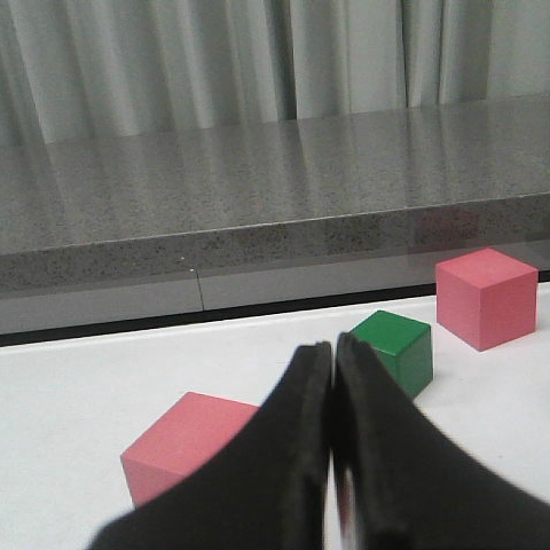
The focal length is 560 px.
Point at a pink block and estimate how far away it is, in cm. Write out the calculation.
Location: (485, 287)
Edge pixels: (436, 300), (535, 298)
Size in pixels = √((535 − 436)² + (300 − 298)²) = 99 px
True size ≈ 8.3 cm
Depth = focal length × true size / size in pixels = 560 × 8.3 / 99 = 46.9 cm
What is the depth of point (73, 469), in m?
0.39
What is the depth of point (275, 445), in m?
0.08
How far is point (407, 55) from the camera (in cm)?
110.2
